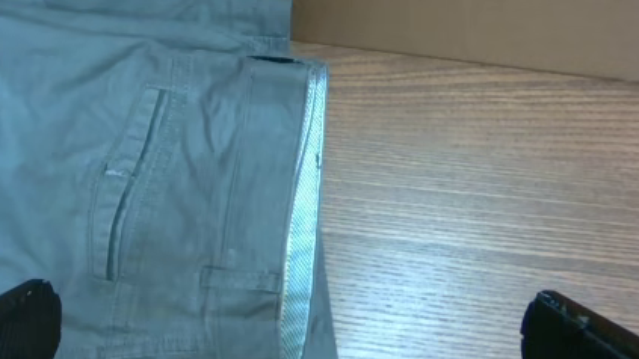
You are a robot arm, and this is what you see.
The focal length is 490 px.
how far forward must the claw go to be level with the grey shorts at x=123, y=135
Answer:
Approx. 22.2 cm
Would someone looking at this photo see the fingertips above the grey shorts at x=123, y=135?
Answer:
No
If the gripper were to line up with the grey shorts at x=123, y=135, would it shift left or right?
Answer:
Left
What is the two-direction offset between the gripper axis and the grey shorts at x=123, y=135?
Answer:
Left by 11.4 cm / down by 7.1 cm
